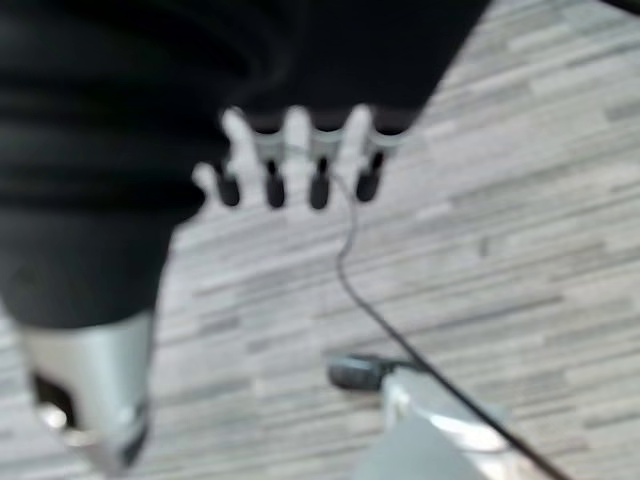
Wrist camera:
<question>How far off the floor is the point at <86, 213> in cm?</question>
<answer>Its height is 62.1cm.</answer>
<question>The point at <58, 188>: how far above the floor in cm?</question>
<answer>Its height is 62.7cm.</answer>
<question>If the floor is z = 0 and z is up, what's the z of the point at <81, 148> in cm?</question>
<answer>Its height is 63.0cm.</answer>
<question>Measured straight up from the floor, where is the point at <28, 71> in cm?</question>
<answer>Its height is 64.3cm.</answer>
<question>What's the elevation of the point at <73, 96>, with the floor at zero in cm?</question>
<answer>It's 63.7cm up.</answer>
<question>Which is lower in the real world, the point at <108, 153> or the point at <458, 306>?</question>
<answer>The point at <458, 306> is lower.</answer>
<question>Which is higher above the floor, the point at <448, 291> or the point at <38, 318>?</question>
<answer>It's the point at <38, 318>.</answer>
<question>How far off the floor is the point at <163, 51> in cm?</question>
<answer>Its height is 63.5cm.</answer>
